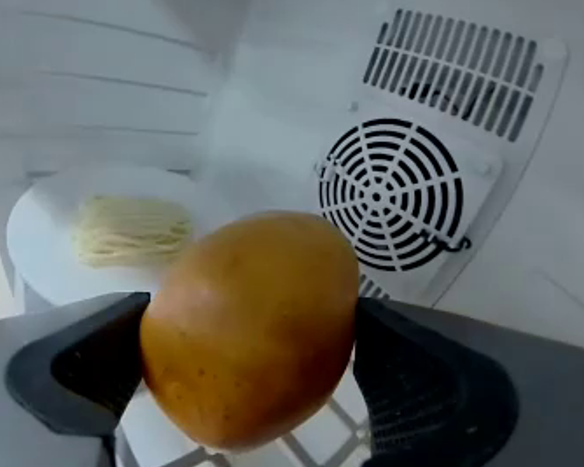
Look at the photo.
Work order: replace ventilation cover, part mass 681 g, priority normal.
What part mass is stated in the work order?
The stated part mass is 681 g.

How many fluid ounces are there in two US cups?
16 US fluid ounces.

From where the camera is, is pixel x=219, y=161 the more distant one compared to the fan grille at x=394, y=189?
yes

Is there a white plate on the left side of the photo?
Yes, there is.

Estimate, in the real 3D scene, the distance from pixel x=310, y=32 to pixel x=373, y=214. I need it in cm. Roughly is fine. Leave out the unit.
12

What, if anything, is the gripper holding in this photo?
The gripper is holding a rounded, orange-brown object that resembles a fruit.

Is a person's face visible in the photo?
No, it is not.

